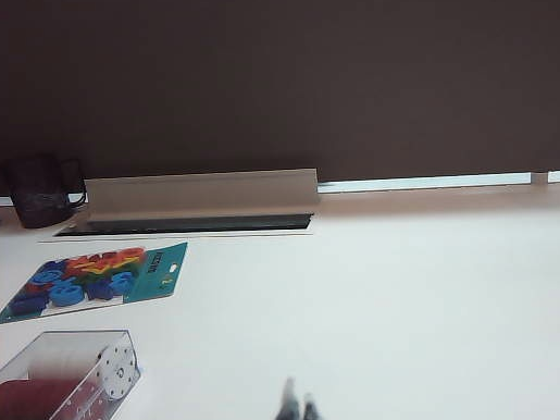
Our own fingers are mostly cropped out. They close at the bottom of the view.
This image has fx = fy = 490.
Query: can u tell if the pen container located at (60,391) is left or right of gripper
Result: Left
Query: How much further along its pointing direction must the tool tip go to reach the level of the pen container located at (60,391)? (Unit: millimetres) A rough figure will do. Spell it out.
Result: One hundred fifty-five millimetres
